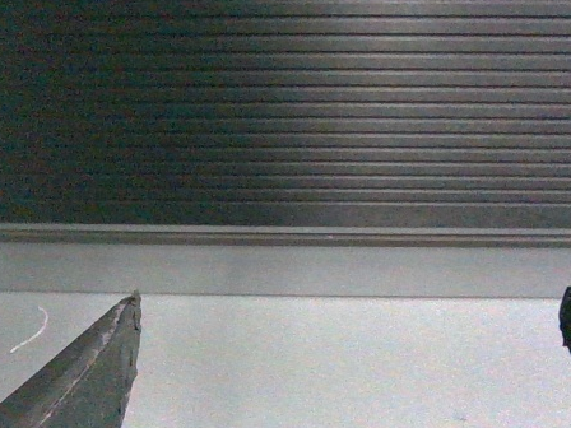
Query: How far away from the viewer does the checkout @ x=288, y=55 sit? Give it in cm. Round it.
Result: 64 centimetres.
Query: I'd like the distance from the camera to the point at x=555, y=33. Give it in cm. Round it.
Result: 61 centimetres.
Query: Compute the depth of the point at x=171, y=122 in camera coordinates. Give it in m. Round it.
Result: 0.70 metres.
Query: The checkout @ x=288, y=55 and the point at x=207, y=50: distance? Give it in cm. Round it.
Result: 10 centimetres.
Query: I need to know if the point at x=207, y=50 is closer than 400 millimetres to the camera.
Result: No.
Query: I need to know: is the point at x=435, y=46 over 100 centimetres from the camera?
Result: No.
